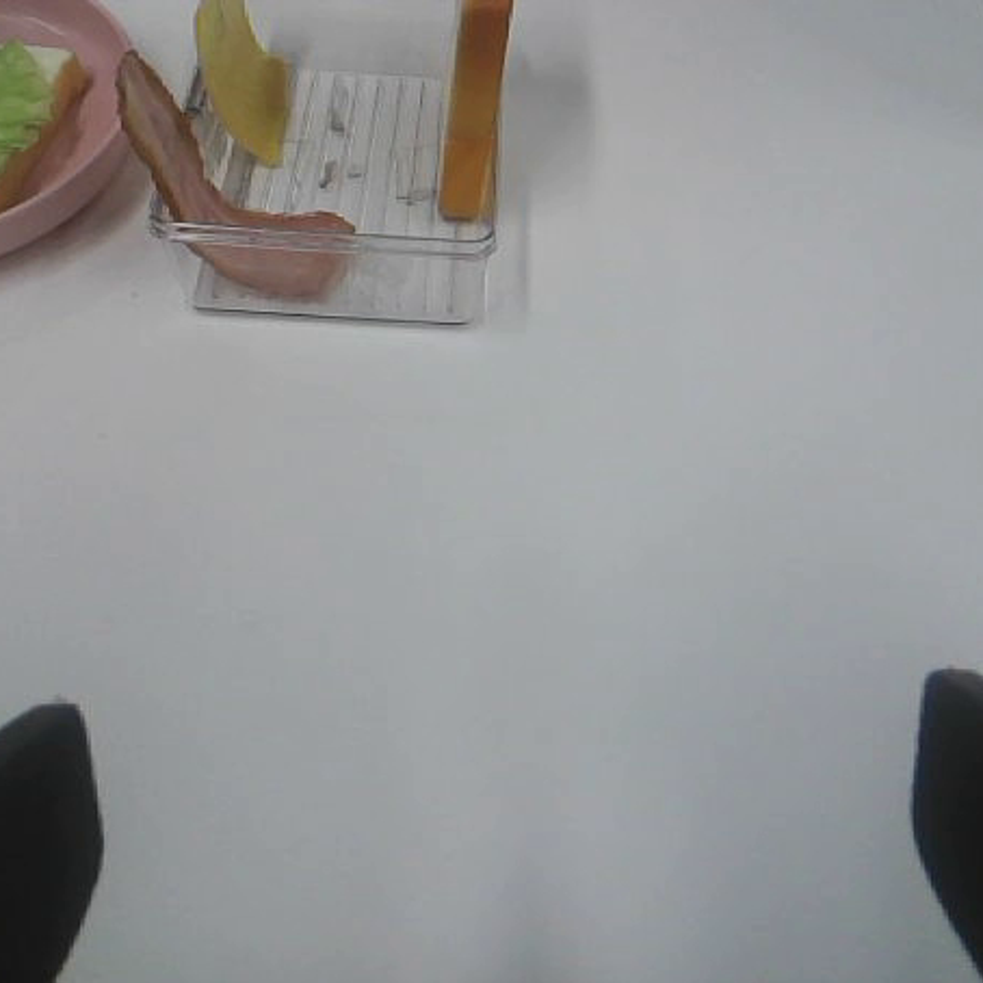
Projected onto the approach axis, the distance from the fingertips to the bacon strip near (156, 128) comes to 33.2 centimetres.
The side of the gripper that the bacon strip near (156, 128) is on is the left.
In end-effector coordinates, the vertical delta from the gripper's pointing axis to the bacon strip near (156, 128) is 4.9 centimetres up.
